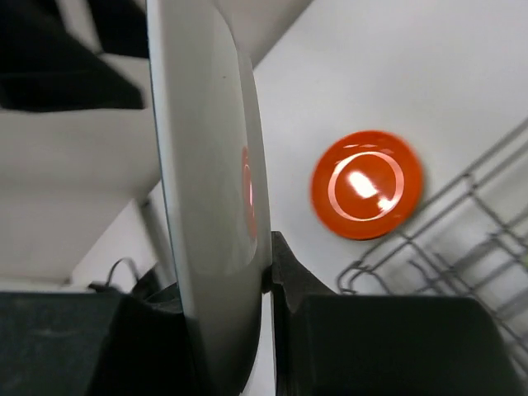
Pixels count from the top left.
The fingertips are 30.1 cm off the table.
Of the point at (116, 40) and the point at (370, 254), the point at (370, 254) is lower.
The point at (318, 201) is 1.7 cm above the table.
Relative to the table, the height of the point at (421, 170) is 0.0 cm.
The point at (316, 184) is 1.8 cm above the table.
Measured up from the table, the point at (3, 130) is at 27.6 cm.
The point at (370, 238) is 1.8 cm above the table.
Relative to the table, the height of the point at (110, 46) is 32.0 cm.
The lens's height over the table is 42.1 cm.
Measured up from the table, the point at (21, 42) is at 38.0 cm.
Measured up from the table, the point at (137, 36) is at 31.4 cm.
